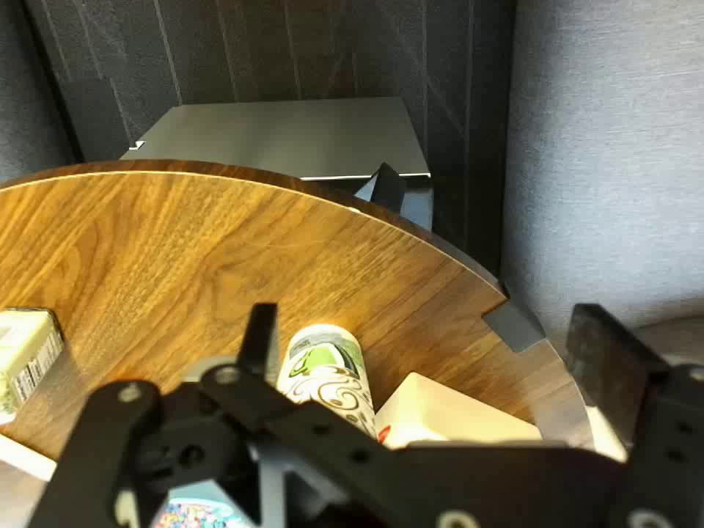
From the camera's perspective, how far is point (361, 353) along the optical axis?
1.382ft

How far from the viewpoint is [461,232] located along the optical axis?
58.46 inches

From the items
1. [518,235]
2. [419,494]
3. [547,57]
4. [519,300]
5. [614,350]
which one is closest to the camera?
[419,494]

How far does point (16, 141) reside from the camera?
1.083 meters

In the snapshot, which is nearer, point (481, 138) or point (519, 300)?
point (519, 300)

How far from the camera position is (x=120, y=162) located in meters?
0.365

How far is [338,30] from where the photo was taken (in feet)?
4.017

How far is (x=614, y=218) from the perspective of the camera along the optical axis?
3.559 ft

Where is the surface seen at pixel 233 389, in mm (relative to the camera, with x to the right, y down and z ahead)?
(-24, 26, 109)

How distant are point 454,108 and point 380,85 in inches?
7.29

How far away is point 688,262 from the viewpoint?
113.6cm

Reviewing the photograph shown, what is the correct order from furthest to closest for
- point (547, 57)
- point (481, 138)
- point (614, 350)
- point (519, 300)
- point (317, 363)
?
point (481, 138)
point (547, 57)
point (519, 300)
point (317, 363)
point (614, 350)

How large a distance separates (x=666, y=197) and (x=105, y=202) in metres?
1.034

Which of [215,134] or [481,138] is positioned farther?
[481,138]

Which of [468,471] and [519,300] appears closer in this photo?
[468,471]

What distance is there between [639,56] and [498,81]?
0.386 m

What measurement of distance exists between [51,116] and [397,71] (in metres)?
0.814

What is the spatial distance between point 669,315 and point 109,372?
1175 millimetres

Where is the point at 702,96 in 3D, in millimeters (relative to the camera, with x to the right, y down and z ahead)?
(591, -284, 950)

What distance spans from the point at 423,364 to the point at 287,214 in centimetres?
17.1

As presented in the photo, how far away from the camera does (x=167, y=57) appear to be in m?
1.253

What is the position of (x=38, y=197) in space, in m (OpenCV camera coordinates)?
(-0.218, -0.046, 0.363)

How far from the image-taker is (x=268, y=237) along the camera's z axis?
15.03 inches
